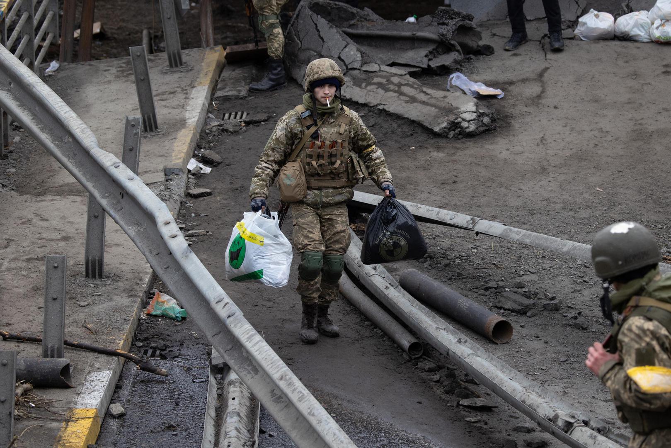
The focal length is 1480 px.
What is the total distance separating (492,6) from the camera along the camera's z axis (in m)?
25.1

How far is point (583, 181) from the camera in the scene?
49.8ft

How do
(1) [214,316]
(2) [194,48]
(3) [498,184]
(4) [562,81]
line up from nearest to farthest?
(1) [214,316], (3) [498,184], (4) [562,81], (2) [194,48]

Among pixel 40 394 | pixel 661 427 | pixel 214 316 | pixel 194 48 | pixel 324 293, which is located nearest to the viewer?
pixel 661 427

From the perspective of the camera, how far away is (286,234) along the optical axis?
1382 cm

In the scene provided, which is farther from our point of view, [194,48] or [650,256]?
[194,48]

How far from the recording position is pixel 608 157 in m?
16.1

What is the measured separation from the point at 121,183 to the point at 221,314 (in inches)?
78.5

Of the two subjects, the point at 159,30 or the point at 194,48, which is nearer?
the point at 194,48

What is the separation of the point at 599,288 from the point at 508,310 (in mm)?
750

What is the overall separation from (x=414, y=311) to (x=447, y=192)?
17.0 ft

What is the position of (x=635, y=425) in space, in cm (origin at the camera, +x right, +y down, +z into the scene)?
(106, 71, 522)

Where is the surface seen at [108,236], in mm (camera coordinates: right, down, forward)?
(-1891, 105, 12359)

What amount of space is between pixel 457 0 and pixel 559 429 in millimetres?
18803

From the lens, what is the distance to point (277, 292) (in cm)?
1207

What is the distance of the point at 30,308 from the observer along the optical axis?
972 centimetres

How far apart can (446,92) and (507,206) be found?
402 centimetres

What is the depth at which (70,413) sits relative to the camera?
776 cm

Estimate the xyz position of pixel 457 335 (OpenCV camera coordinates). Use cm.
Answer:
(77, 70, 936)

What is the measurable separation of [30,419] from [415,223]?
138 inches

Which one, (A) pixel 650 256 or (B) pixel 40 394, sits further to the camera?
(B) pixel 40 394

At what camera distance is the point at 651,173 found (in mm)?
15211

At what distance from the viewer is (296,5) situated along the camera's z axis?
100 feet
